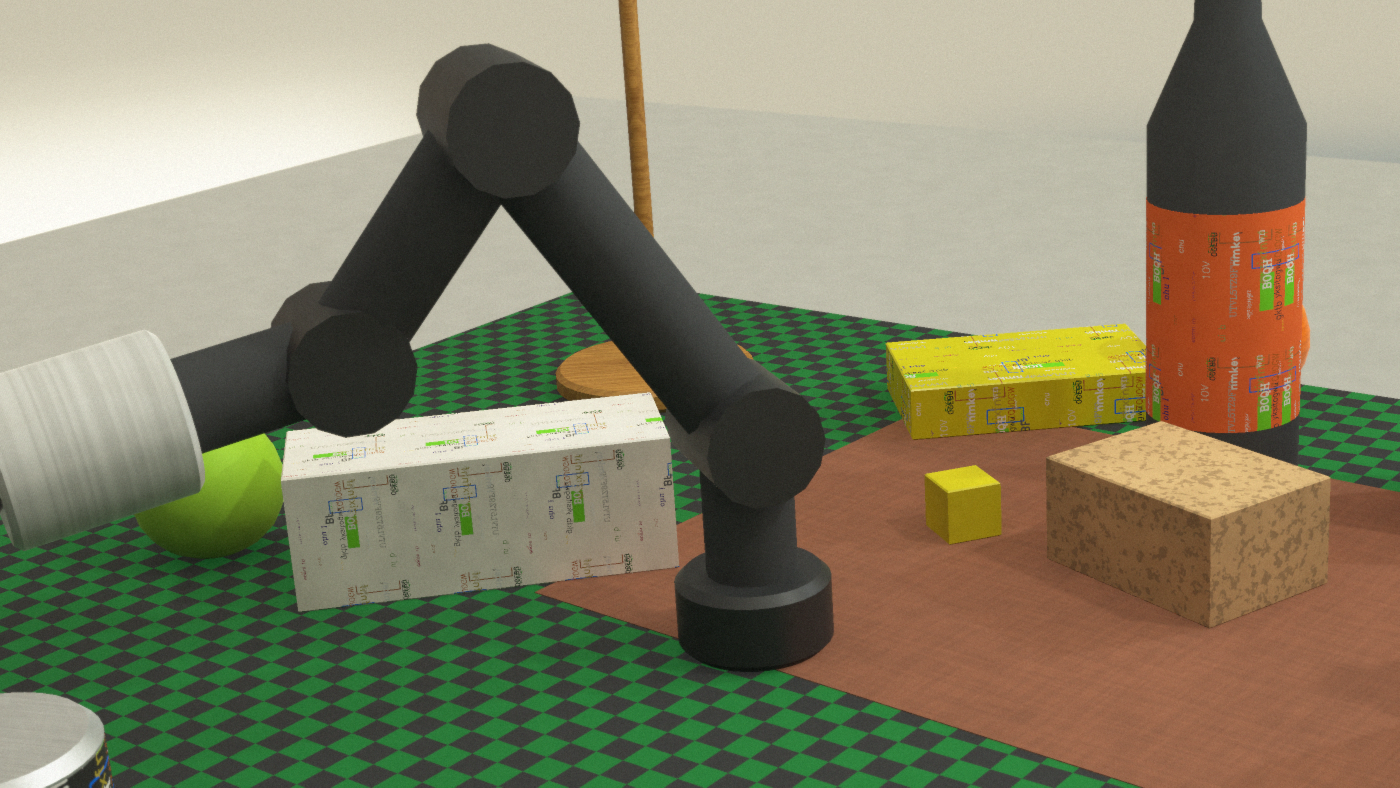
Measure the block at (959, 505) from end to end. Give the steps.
True span ≈ 3.7 cm
Edges: (926, 511), (1000, 498)
Apparent span = √((1000 - 926)² + (511 - 498)²) = 75 px
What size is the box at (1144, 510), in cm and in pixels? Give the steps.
True span ≈ 13.2 cm
Edges: (1046, 478), (1327, 571)
Apparent span = √((1327 - 1046)² + (571 - 478)²) = 296 px
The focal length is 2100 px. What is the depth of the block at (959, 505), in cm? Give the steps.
Distance = focal length · true span / apparent span = 2100 · 3.7 / 75 = 103.6 cm
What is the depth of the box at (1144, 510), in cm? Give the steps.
Distance = focal length · true span / apparent span = 2100 · 13.2 / 296 = 93.6 cm
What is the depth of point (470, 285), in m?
4.839
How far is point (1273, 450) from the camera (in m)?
1.038
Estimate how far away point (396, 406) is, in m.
0.856
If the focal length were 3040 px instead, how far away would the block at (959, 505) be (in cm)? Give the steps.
Distance = focal length · true span / apparent span = 3040 · 3.7 / 75 = 150.0 cm
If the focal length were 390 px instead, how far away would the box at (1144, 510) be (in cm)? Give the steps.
Distance = focal length · true span / apparent span = 390 · 13.2 / 296 = 17.4 cm
